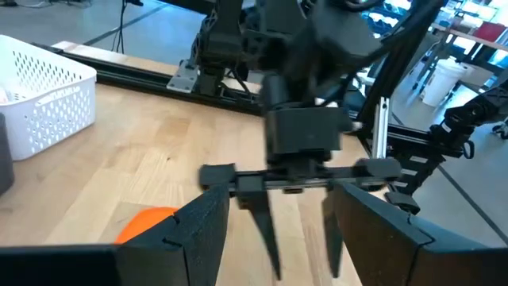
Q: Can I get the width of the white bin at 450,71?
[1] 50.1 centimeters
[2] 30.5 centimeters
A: 2
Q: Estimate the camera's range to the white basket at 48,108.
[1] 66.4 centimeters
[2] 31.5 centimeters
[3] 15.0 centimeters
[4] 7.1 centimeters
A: 2
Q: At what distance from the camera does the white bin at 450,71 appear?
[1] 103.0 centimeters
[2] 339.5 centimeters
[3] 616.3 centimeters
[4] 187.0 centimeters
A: 2
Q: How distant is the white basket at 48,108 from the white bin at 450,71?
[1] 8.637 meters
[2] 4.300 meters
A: 2
